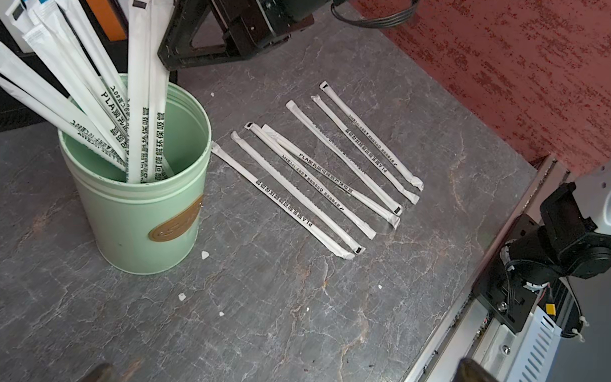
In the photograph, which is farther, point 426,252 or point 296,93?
point 296,93

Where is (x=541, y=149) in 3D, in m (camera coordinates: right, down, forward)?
(0.486, -0.081, 0.728)

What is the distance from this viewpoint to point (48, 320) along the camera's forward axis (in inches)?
11.55

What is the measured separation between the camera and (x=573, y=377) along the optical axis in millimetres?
455

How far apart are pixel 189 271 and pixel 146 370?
9.4cm

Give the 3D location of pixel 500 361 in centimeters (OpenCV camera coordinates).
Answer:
(23.6, 19.4, 43.0)

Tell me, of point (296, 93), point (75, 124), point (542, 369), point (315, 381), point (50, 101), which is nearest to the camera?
point (50, 101)

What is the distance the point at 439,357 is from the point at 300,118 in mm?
357

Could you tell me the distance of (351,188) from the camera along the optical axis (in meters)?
0.492

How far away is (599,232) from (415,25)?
57.3 centimetres

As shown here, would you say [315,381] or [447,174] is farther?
[447,174]

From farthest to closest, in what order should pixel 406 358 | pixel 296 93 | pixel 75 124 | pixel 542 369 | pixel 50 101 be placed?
pixel 296 93
pixel 542 369
pixel 406 358
pixel 75 124
pixel 50 101

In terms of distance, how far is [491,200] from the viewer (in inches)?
23.11

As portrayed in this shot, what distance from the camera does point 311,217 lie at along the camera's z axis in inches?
17.56

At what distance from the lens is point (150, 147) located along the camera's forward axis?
11.00 inches

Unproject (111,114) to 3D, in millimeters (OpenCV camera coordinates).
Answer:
(-155, -57, 259)

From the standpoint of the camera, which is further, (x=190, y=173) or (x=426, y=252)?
(x=426, y=252)

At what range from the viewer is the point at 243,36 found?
0.207 metres

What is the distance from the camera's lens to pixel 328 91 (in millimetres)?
591

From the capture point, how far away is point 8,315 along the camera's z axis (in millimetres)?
285

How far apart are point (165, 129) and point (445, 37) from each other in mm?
674

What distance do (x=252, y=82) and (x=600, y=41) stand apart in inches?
23.03

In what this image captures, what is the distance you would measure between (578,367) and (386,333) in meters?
0.277
